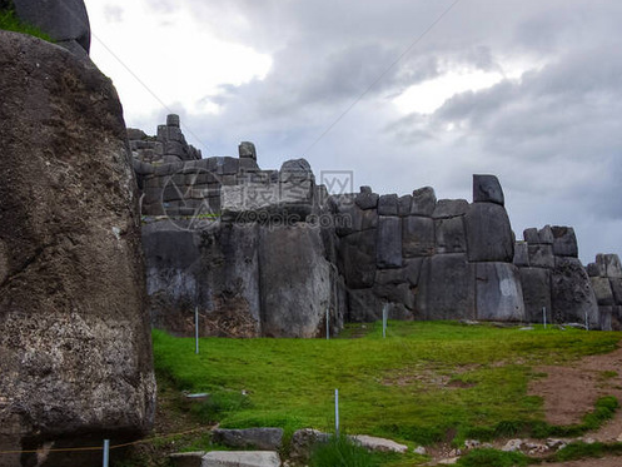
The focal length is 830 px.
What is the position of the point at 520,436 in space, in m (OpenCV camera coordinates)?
(2.23, 2.17, 9.21)

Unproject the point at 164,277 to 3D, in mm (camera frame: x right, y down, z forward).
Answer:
(-2931, 876, 16586)

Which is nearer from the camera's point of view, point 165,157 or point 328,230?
point 328,230

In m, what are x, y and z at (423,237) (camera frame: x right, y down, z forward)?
(3.00, 0.09, 22.61)

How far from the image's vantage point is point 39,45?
7265 millimetres

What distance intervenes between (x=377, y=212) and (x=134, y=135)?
1011 cm

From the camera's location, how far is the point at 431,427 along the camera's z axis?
9.53m

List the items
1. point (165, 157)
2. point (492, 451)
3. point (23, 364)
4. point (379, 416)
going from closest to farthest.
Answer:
point (23, 364) < point (492, 451) < point (379, 416) < point (165, 157)

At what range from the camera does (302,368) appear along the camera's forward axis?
41.9 feet

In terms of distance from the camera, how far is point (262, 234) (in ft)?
55.3

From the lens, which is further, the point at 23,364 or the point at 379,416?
the point at 379,416

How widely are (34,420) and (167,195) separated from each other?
538 inches

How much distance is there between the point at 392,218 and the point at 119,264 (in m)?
16.1

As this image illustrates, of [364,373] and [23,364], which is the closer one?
[23,364]

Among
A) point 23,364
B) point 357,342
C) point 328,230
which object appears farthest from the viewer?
point 328,230

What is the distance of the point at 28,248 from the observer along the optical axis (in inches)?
266

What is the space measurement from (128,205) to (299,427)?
3.26m

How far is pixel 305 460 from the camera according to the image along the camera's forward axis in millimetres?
8796

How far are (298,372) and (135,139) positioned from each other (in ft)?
57.2

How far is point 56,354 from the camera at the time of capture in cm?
670

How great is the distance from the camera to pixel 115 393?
23.0ft

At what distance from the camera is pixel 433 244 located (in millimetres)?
22433

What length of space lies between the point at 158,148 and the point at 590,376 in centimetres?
1822
